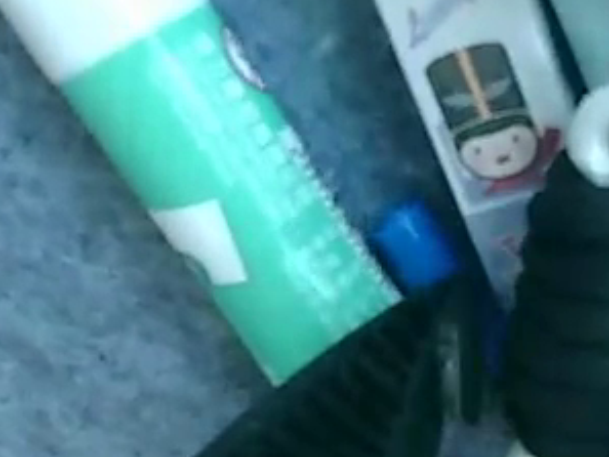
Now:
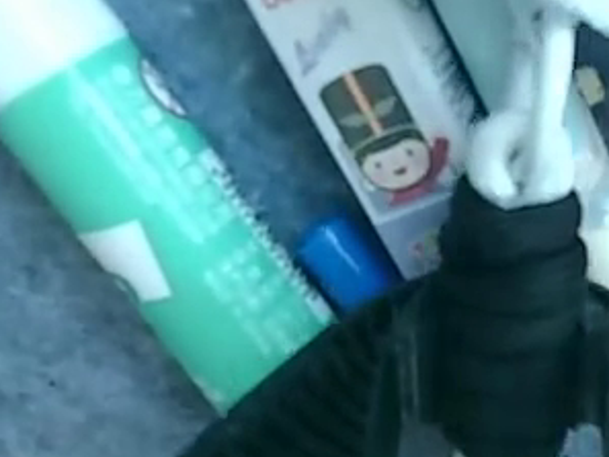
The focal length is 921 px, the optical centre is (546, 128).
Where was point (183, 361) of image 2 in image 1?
[251, 347]
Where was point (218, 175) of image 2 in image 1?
[297, 154]
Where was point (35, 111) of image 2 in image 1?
[111, 80]
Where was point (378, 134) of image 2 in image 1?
[484, 117]
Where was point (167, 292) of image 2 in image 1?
[242, 276]
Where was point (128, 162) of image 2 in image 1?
[208, 138]
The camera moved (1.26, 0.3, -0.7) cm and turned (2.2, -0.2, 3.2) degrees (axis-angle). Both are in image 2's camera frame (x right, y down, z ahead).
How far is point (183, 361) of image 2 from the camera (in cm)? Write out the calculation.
Match in image 1: (251, 347)
Lens distortion: small
Without the rotation = (251, 347) rotated by (-2.2, 0.2, -3.2) degrees = (265, 401)
Shift in x = 265 - 183 = 82 px
Pixels from centre = 265 - 546 = -281 px
Depth = (focal length * move right - pixels from centre * move ahead) / shift = (921 * 1.26 - (-281) * (-0.7)) / 82 = (1160.46 - 196.7) / 82 = 963.76 / 82 = 11.8 cm
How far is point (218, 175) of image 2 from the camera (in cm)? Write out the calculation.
Match in image 1: (297, 154)
Lens distortion: small
Without the rotation = (297, 154) rotated by (-2.2, 0.2, -3.2) degrees = (303, 203)
Shift in x = 303 - 218 = 85 px
Pixels from centre = 303 - 546 = -243 px
Depth = (focal length * move right - pixels from centre * move ahead) / shift = (921 * 1.26 - (-243) * (-0.7)) / 85 = (1160.46 - 170.1) / 85 = 990.36 / 85 = 11.7 cm
